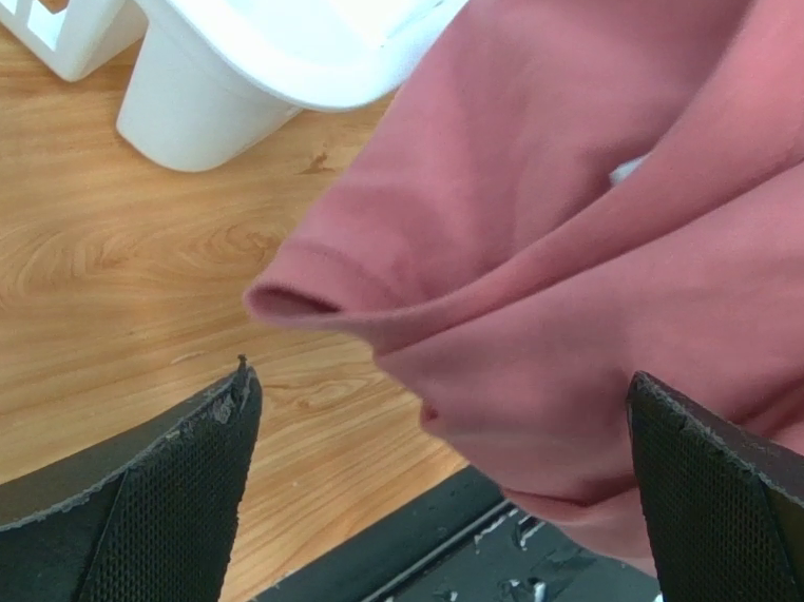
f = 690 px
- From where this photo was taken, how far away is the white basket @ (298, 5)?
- 12.4 in
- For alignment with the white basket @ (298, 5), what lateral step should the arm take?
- Left: 2.8 in
